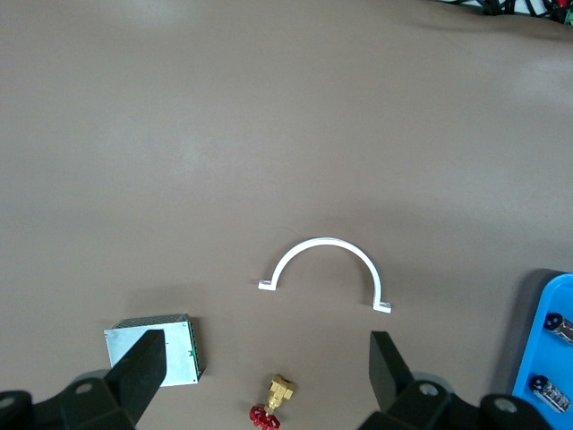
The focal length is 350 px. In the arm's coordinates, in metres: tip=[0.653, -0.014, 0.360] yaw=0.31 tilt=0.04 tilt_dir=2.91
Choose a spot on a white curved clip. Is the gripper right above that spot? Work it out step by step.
White curved clip: at (379, 305)
Going straight down, the gripper lands at: (292, 244)
Gap right in the picture ≈ 0.128 m
Gap up in the picture ≈ -0.090 m
Picture right, in the arm's axes = (cos(yaw), sin(yaw)) = (cos(0.31), sin(0.31)) = (0.952, 0.305)
Picture up, in the arm's axes = (-sin(yaw), cos(yaw)) = (-0.305, 0.952)
Move = gap right × picture right + gap up × picture up = 0.128 × (0.952, 0.305) + (-0.090) × (-0.305, 0.952) = (0.149, -0.047) m
Target = tip + move = (0.653, -0.014) + (0.149, -0.047) = (0.802, -0.061) m
Length of the move = √(0.149² + (-0.047)²) = 0.156 m
Lined up (within 0.02 m)? 0.156 ≥ 0.02, so no
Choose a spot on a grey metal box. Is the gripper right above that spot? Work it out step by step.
Grey metal box: at (183, 371)
Going straight down, the gripper lands at: (292, 244)
Gap right in the picture ≈ -0.165 m
Gap up in the picture ≈ -0.187 m
Picture right, in the arm's axes = (cos(yaw), sin(yaw)) = (cos(0.31), sin(0.31)) = (0.952, 0.305)
Picture up, in the arm's axes = (-sin(yaw), cos(yaw)) = (-0.305, 0.952)
Move = gap right × picture right + gap up × picture up = -0.165 × (0.952, 0.305) + (-0.187) × (-0.305, 0.952) = (-0.100, -0.228) m
Target = tip + move = (0.653, -0.014) + (-0.100, -0.228) = (0.553, -0.242) m
Length of the move = √((-0.100)² + (-0.228)²) = 0.249 m
Lined up (within 0.02 m)? 0.249 ≥ 0.02, so no
